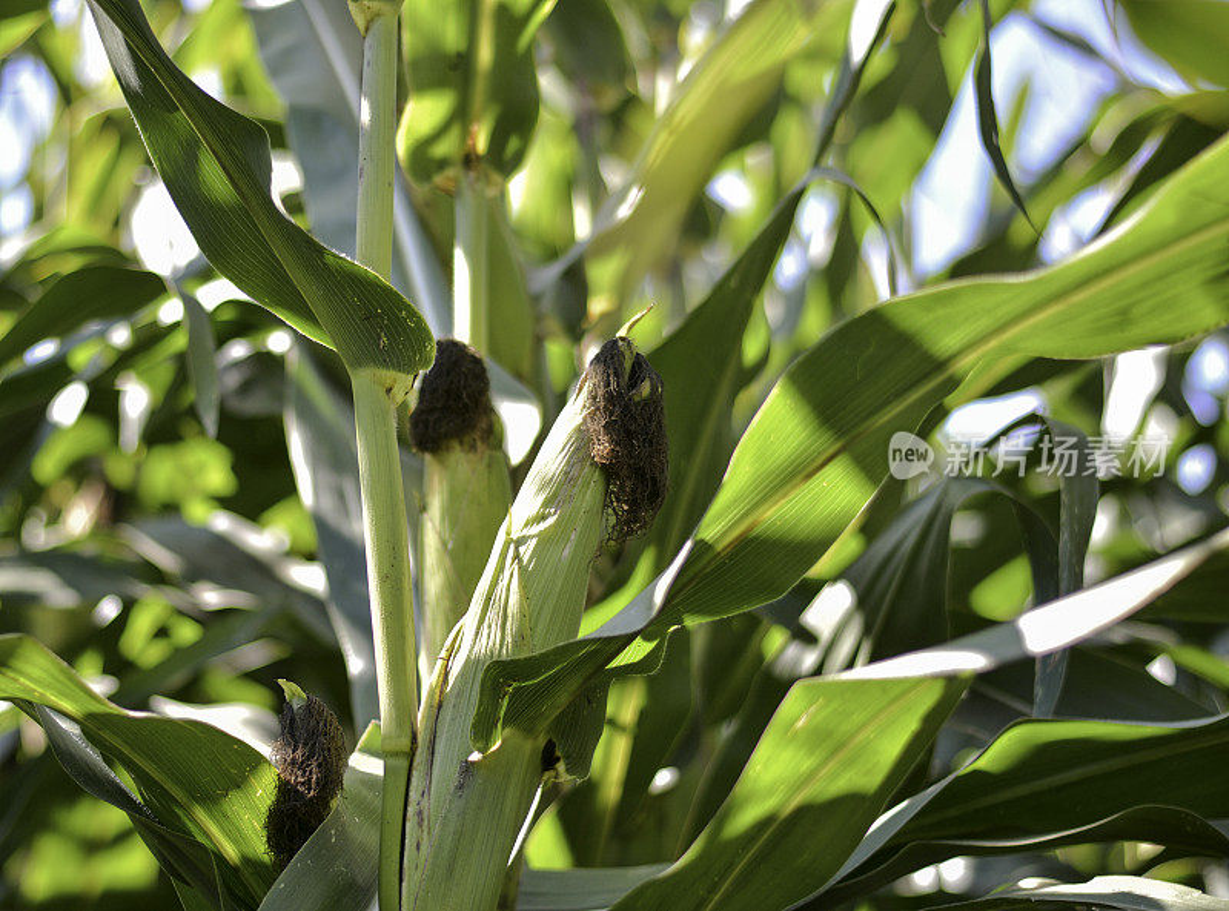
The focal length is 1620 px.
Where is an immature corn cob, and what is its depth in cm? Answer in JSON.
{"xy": [457, 487], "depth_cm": 94.4}
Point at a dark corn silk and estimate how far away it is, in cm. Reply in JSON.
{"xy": [627, 435], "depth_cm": 85.0}
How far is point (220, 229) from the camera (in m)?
0.87
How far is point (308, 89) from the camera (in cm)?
119.0
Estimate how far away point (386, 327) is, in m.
0.86
